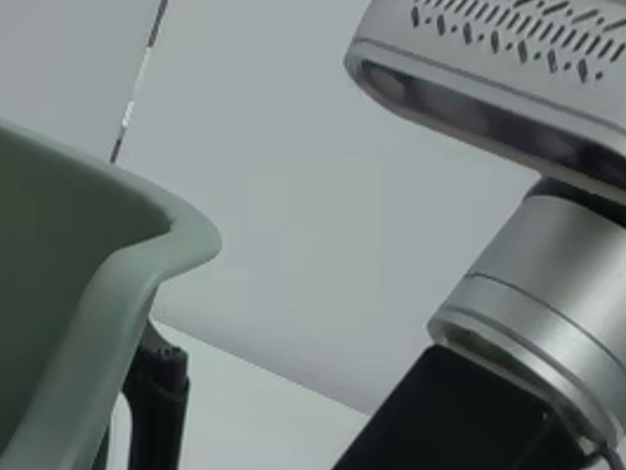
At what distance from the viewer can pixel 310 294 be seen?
89.8 centimetres

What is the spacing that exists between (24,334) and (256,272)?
0.606 m

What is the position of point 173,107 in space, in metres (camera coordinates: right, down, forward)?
(-0.087, -0.080, 0.903)

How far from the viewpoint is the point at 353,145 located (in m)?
0.881

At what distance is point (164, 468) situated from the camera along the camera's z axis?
1.594 ft

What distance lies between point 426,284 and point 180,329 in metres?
0.160

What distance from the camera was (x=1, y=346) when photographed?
0.299m

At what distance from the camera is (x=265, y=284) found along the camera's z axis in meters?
0.903

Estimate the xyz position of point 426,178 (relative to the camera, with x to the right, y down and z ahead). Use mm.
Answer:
(68, -34, 874)

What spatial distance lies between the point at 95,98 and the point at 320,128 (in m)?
0.138

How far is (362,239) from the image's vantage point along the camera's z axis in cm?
88.7

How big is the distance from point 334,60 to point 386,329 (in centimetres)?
16.8

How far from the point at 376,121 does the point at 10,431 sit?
1.956 feet

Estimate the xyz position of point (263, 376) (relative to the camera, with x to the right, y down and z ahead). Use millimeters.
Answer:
(-30, 88, 886)

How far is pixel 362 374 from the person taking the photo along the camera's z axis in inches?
35.28

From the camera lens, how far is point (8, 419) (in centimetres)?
29.9

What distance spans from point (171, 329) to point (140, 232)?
637 mm

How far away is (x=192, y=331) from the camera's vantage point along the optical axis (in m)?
0.916
